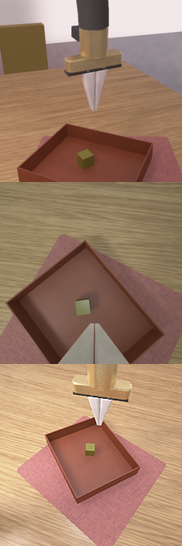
depth reading for the block at pixel x=83, y=306 - 24.5 centimetres
further back: pixel x=125, y=198 or pixel x=64, y=347 - pixel x=125, y=198
the tray at pixel x=57, y=310 depth from viewpoint - 27.3 centimetres
pixel x=21, y=234 camera distance - 30.1 centimetres
distance camera to pixel x=1, y=357 - 26.7 centimetres
camera-to-pixel x=175, y=266 distance - 28.6 centimetres
distance the block at pixel x=83, y=306 to the tray at pixel x=57, y=310 - 6.6 centimetres
